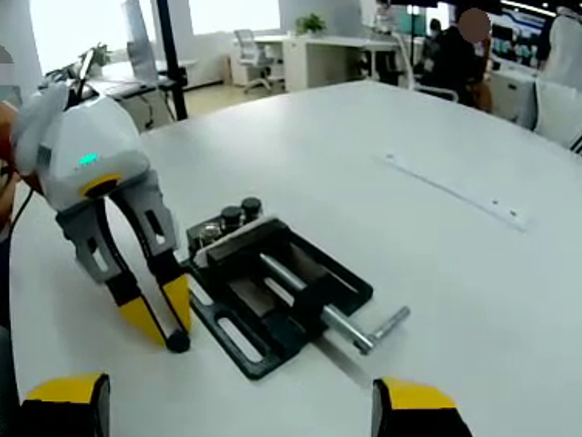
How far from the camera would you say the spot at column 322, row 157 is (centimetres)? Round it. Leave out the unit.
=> 56
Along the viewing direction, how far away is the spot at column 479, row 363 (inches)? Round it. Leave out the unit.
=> 9
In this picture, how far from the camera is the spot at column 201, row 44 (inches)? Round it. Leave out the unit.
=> 162
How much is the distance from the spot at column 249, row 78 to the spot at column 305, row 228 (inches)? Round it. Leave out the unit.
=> 169
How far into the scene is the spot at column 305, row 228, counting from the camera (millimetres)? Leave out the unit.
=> 386
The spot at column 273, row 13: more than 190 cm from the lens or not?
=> Yep.
